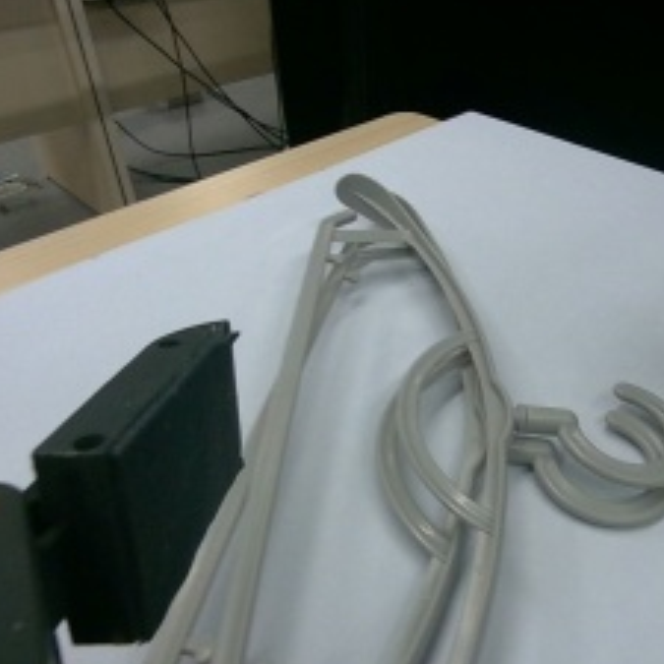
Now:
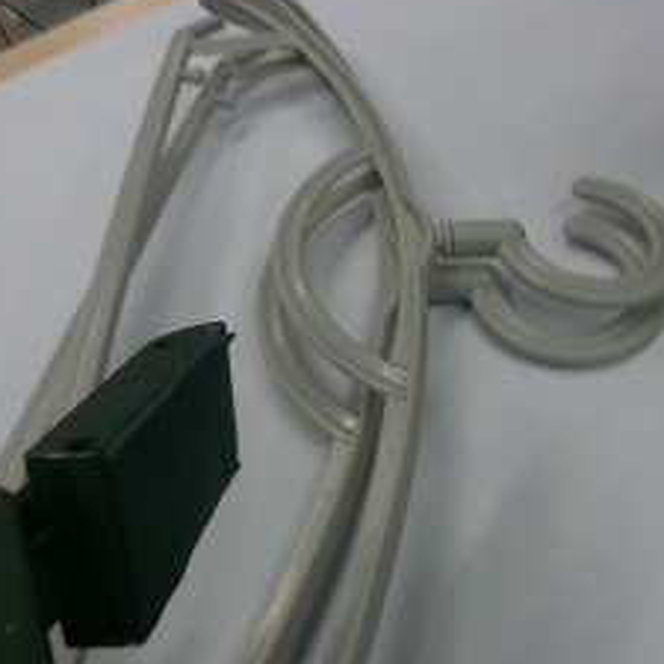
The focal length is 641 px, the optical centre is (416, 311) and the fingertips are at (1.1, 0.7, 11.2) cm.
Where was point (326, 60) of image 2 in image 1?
[431, 257]
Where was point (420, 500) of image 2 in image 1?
[499, 615]
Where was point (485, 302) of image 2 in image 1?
[544, 468]
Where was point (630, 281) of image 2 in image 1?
[652, 468]
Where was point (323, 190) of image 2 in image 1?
[435, 362]
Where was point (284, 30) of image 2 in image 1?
[402, 229]
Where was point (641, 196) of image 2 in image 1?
out of view
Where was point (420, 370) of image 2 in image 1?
[502, 513]
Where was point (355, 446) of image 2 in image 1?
[449, 565]
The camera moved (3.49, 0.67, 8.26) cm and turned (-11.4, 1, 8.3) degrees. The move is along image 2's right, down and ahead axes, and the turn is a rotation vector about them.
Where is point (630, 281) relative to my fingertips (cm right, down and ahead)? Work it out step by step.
In image 1: (652, 468)
Lens distortion: small
Without the rotation = (652, 468) rotated by (11.4, -1, -8.3) degrees = (645, 304)
Parallax in y = 304 − 281 = 23 px
Pixels from centre = 304 − 311 = -7 px
Depth = (focal length × move down − pixels from centre × move ahead) / parallax = (641 × 0.67 − (-7) × 8.26) / 23 = (429.47 − (-57.82)) / 23 = 487.29 / 23 = 21.2 cm
Right of the camera = (x − centre x) × depth / focal length = (630 − 416) × 21.2 / 641 = 7.1 cm
Down from the camera = (y − centre y) × depth / focal length = (281 − 311) × 21.2 / 641 = -1.0 cm
Offset = (right, down, depth) − fingertips = (7.1, -1.0, 21.2) − (1.1, 0.7, 11.2) = (6.0, -1.7, 10.0) cm
Would closing now pinch that exact spot? no
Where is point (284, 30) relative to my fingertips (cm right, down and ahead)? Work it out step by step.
In image 1: (402, 229)
Lens distortion: small
Without the rotation = (402, 229) rotated by (11.4, -1, -8.3) degrees = (368, 98)
Parallax in x = 368 − 284 = 84 px
Pixels from centre = 368 − 416 = -48 px
Depth = (focal length × move right − pixels from centre × move ahead) / parallax = (641 × 3.49 − (-48) × 8.26) / 84 = (2237.09 − (-396.48)) / 84 = 2633.57 / 84 = 31.4 cm
Right of the camera = (x − centre x) × depth / focal length = (284 − 416) × 31.4 / 641 = -6.5 cm
Down from the camera = (y − centre y) × depth / focal length = (30 − 311) × 31.4 / 641 = -13.8 cm
Offset = (right, down, depth) − fingertips = (-6.5, -13.8, 31.4) − (1.1, 0.7, 11.2) = (-7.6, -14.5, 20.2) cm
Would closing now pinch that exact spot? no
